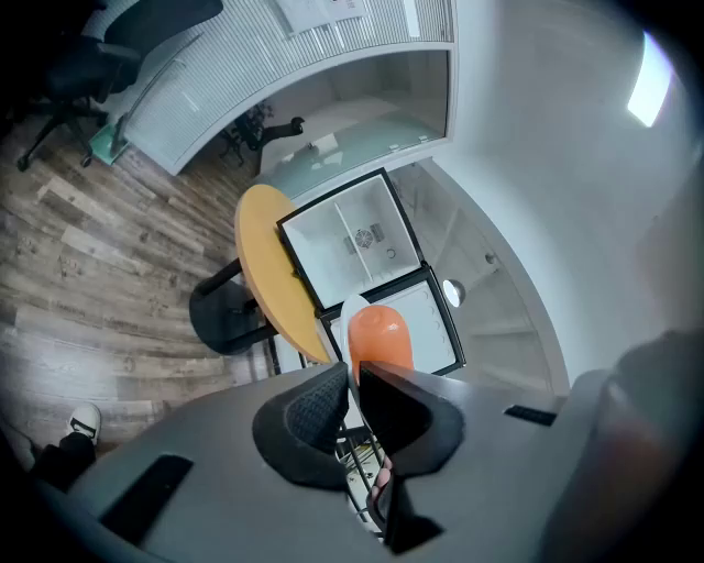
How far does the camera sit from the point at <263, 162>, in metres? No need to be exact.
That's 2.2m.
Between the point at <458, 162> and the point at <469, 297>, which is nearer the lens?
That's the point at <458, 162>.
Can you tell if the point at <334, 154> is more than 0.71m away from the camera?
yes
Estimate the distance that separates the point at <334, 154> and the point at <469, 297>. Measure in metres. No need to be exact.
3.7m
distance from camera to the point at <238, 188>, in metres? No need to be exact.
About 1.6m.
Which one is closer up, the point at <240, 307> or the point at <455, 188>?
The point at <240, 307> is in front.
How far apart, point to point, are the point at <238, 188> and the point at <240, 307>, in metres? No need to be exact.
Close to 1.5m.
